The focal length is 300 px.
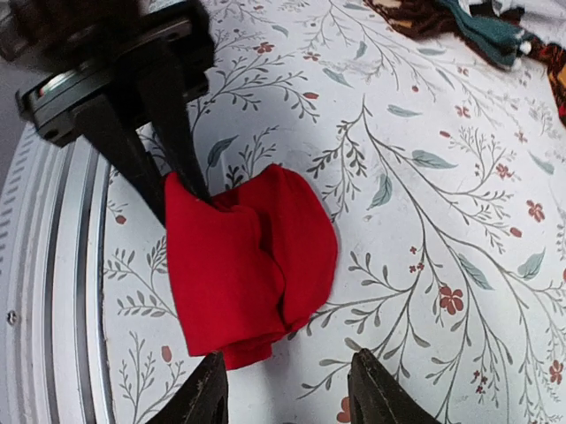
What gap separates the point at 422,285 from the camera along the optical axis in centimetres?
13.9

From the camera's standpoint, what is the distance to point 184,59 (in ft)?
0.44

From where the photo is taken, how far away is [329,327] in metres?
0.13

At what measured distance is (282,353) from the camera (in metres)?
0.13

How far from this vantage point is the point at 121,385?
122 mm

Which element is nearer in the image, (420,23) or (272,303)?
(272,303)

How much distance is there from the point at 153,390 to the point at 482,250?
0.19m

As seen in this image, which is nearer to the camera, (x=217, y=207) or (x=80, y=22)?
(x=80, y=22)

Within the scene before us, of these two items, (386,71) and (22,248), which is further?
(386,71)

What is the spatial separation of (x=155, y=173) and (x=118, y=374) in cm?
10.6

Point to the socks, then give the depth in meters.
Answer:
(248, 256), 0.124 meters

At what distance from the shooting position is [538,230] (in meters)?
0.15

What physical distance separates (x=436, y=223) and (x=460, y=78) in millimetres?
154

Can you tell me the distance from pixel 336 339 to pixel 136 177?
11.6 centimetres

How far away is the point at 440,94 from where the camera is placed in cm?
20.6

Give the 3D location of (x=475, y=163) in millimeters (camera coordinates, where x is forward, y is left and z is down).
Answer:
(173, -128, -31)

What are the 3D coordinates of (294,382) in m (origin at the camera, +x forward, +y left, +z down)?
(0.122, -0.004, 0.078)

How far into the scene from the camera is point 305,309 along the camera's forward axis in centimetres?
13.1
